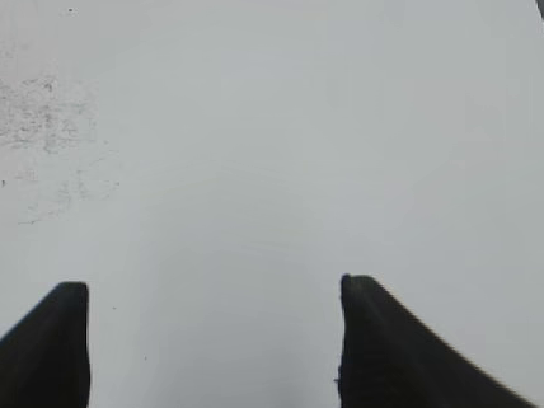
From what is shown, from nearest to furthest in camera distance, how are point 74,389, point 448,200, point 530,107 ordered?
point 74,389, point 448,200, point 530,107

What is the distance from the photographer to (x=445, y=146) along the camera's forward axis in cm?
42.5

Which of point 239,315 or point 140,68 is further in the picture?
point 140,68

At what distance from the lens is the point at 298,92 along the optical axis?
431mm

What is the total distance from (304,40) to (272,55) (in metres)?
0.029

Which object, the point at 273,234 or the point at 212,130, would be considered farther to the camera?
the point at 212,130

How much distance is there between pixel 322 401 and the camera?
12.78 inches

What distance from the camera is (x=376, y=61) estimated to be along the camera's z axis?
1.500 ft

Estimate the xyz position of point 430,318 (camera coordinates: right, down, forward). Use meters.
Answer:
(0.088, 0.064, 0.358)

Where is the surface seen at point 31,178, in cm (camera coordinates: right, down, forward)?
(-14.3, -1.5, 36.2)

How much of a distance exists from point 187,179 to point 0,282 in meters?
0.122

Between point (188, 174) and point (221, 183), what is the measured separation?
2.1 cm

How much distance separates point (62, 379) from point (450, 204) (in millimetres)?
338

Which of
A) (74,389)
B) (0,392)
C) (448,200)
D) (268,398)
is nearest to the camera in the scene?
(0,392)

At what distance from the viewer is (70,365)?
0.100m

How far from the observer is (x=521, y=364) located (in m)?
0.354

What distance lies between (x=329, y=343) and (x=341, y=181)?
4.21 inches

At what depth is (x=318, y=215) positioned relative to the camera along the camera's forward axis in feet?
1.252

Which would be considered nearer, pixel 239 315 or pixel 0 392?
pixel 0 392

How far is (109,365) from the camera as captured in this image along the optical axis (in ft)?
1.033

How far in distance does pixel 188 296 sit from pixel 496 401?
271mm

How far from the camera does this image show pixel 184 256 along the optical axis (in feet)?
1.158

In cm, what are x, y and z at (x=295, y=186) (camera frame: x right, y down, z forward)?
(1.5, -1.1, 39.0)
